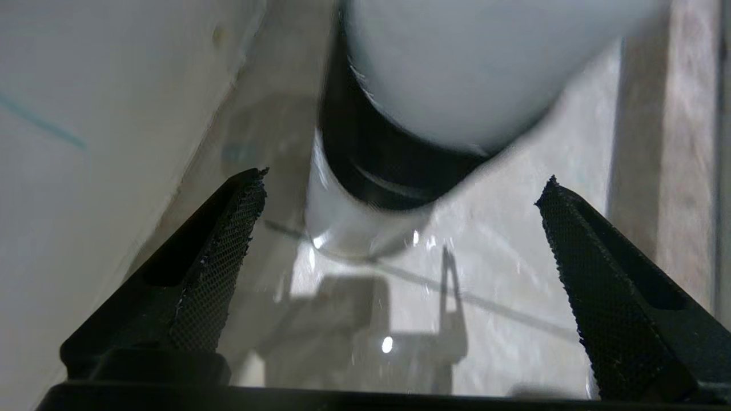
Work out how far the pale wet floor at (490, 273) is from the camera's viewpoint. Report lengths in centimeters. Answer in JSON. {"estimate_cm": 26.0}
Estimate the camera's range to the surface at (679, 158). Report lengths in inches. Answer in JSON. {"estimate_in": 9.8}
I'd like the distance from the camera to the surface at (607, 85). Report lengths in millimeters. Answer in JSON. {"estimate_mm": 323}
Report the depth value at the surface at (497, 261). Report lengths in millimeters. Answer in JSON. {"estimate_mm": 263}
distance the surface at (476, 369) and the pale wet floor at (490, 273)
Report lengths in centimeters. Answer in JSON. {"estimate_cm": 6.5}
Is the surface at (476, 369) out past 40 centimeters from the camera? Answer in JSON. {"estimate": false}
